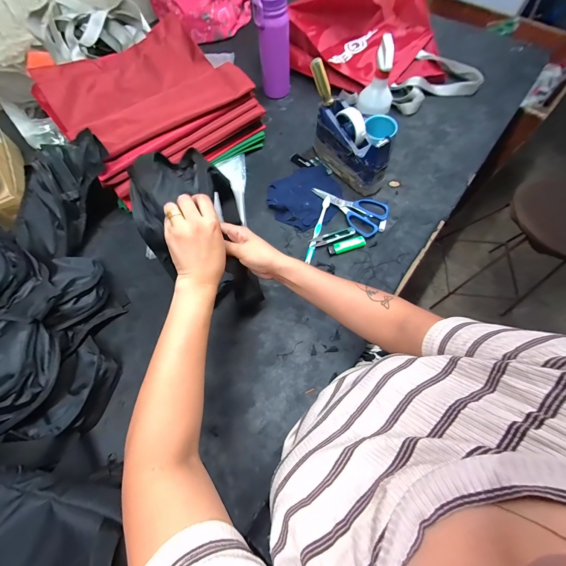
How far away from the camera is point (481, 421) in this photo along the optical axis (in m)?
0.18

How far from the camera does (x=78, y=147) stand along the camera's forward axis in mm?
487

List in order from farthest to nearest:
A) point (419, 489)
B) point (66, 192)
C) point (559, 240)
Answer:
1. point (559, 240)
2. point (66, 192)
3. point (419, 489)

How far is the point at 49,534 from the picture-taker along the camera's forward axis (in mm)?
294

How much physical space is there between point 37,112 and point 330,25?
87.1cm

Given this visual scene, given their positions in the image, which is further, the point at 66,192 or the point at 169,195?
the point at 66,192

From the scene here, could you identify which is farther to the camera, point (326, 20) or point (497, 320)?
point (497, 320)

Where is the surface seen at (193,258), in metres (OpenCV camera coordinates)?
(-0.110, -0.030, 0.318)

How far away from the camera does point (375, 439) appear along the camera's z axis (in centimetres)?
21.2

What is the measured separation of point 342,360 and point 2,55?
1.22 m

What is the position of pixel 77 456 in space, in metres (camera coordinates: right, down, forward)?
(-0.315, 0.266, 0.396)

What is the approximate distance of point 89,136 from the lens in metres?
0.47

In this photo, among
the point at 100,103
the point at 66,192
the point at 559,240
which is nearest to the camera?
the point at 66,192

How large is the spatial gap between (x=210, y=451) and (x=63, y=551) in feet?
0.60

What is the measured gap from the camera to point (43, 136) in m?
0.66

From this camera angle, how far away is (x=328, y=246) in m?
0.55

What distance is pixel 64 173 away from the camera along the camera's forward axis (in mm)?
500

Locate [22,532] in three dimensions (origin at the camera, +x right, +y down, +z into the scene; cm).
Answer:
(-29.8, 28.4, 29.4)

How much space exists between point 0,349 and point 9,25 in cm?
94.3

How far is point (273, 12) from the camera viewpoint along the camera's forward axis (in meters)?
0.59

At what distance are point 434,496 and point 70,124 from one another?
87.9 cm

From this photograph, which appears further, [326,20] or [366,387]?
[326,20]

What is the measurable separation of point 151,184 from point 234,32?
0.89m
